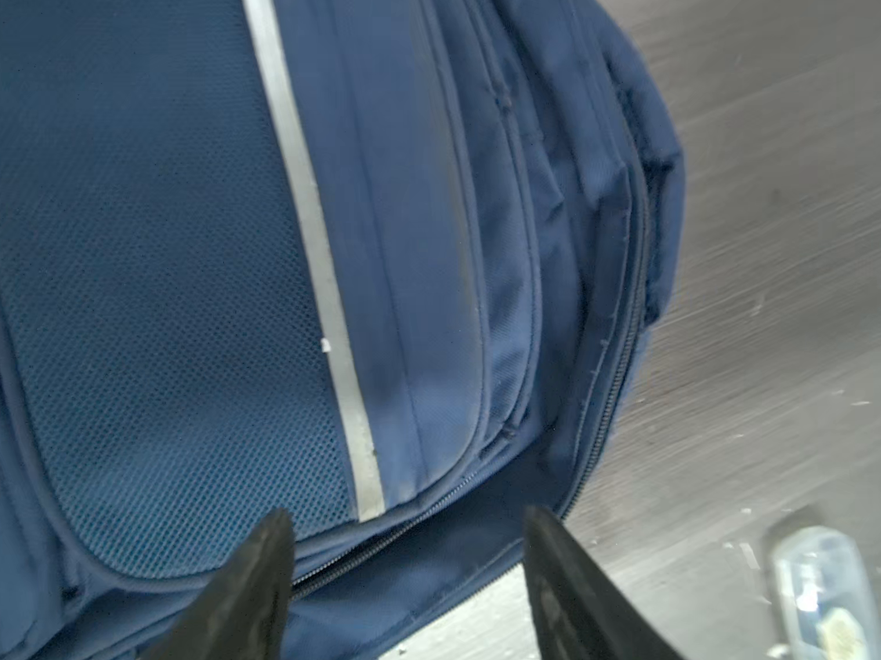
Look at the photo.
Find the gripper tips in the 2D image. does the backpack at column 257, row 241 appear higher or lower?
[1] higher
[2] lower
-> [1] higher
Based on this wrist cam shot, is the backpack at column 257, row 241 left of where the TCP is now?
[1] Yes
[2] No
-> [1] Yes
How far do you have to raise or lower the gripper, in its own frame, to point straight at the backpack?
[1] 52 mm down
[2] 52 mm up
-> [2] 52 mm up
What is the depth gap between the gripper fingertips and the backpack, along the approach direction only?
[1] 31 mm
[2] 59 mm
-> [2] 59 mm
